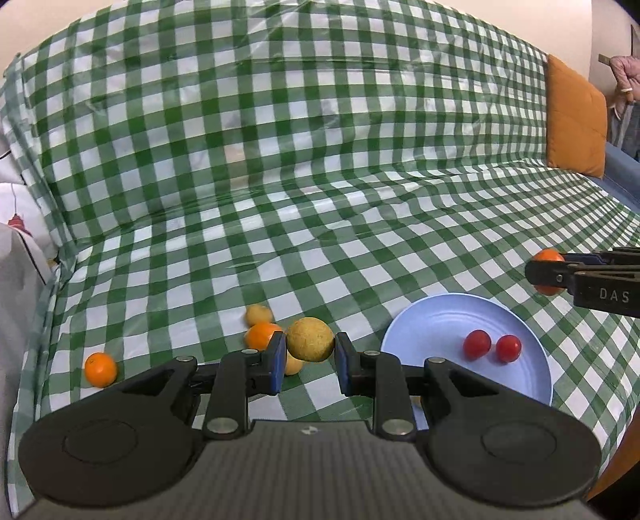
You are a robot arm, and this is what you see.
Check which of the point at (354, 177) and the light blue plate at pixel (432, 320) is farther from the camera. The point at (354, 177)
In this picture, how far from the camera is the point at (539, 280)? Roughly 0.177 m
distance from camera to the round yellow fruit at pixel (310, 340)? Roughly 0.143 m
